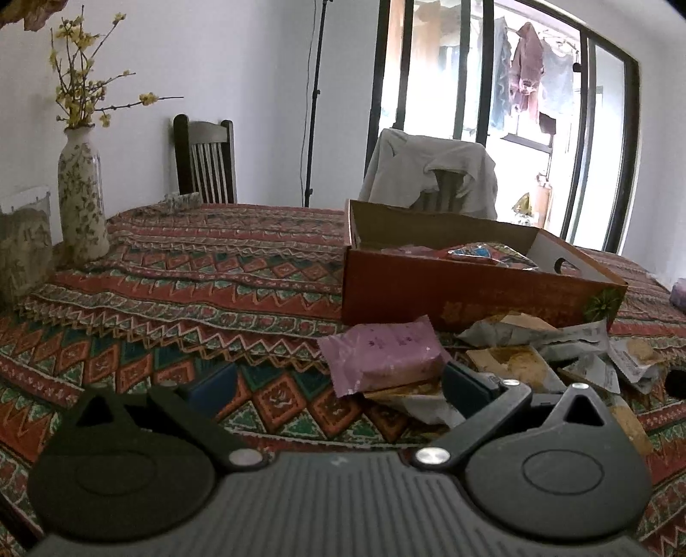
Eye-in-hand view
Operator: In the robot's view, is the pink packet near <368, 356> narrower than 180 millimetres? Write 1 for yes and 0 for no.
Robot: 1
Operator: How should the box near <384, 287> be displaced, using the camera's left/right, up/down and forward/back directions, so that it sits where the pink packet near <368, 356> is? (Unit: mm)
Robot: 18 left, then 46 down, then 51 back
